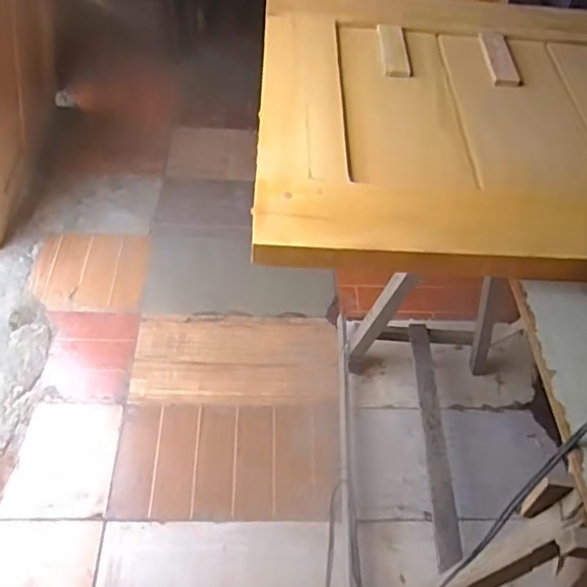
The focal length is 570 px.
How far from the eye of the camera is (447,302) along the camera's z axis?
1.79m

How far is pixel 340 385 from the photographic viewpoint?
1.57 m

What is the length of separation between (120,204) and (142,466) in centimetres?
95.1

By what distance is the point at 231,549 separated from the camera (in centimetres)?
136.2

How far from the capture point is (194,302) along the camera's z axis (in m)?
1.77

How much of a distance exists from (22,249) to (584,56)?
5.498ft

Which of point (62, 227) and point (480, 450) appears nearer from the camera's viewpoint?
point (480, 450)

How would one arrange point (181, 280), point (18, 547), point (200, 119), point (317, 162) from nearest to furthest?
point (317, 162), point (18, 547), point (181, 280), point (200, 119)

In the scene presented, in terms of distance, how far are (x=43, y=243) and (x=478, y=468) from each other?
1519 millimetres

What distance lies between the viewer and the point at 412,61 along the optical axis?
97.8 cm

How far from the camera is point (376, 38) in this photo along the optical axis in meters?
1.00

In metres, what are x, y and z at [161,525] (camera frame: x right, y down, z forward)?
(-0.320, 0.564, 1.378)

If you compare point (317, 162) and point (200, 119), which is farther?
point (200, 119)

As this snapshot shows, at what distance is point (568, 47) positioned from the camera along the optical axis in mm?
1042

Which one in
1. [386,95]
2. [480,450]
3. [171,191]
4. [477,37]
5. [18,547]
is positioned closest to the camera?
[386,95]

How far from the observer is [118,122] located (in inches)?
87.89

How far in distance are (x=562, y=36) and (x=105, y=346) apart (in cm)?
137.5

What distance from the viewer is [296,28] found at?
3.292 ft

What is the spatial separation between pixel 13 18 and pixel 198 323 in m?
0.98

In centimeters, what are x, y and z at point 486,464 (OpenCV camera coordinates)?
(49.8, 44.1, 146.5)

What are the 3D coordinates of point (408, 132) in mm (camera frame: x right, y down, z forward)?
(175, -245, 862)

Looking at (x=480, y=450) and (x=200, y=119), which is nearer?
(x=480, y=450)

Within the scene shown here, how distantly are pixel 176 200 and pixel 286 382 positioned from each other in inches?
32.05
